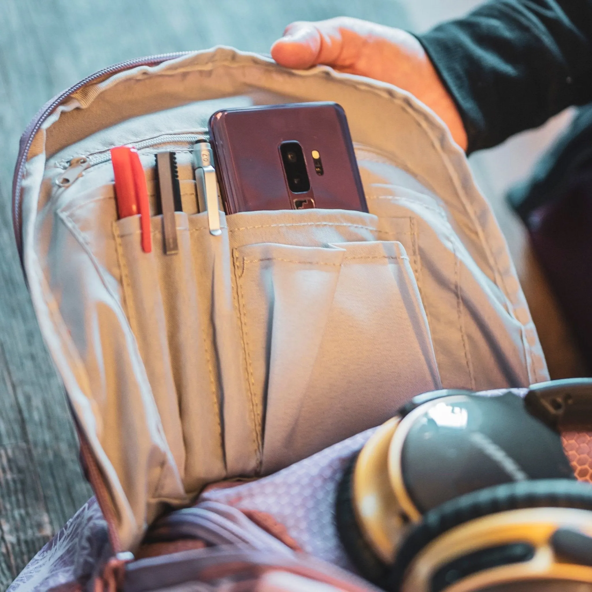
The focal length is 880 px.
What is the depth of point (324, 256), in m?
0.436
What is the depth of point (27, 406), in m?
0.573
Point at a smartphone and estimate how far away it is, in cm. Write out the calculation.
Pixel: (285, 158)
Edges: (212, 146), (358, 168)
Apparent size = √((358 − 212)² + (168 − 146)²) = 148 px
Real size ≈ 7.7 cm
Distance = focal length × real size / apparent size = 880 × 7.7 / 148 = 45.8 cm
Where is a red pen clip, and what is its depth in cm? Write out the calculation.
Pixel: (132, 190)
Edges: (120, 146), (147, 251)
Apparent size = √((147 − 120)² + (251 − 146)²) = 108 px
Real size ≈ 5.1 cm
Distance = focal length × real size / apparent size = 880 × 5.1 / 108 = 41.6 cm
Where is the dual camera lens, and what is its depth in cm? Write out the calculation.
Pixel: (298, 166)
Edges: (290, 142), (306, 191)
Apparent size = √((306 − 290)² + (191 − 142)²) = 52 px
Real size ≈ 2.7 cm
Distance = focal length × real size / apparent size = 880 × 2.7 / 52 = 45.7 cm
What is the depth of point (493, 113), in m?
0.563
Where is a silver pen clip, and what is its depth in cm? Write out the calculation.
Pixel: (207, 186)
Edges: (200, 142), (215, 236)
Apparent size = √((215 − 200)² + (236 − 142)²) = 95 px
Real size ≈ 4.6 cm
Distance = focal length × real size / apparent size = 880 × 4.6 / 95 = 42.6 cm
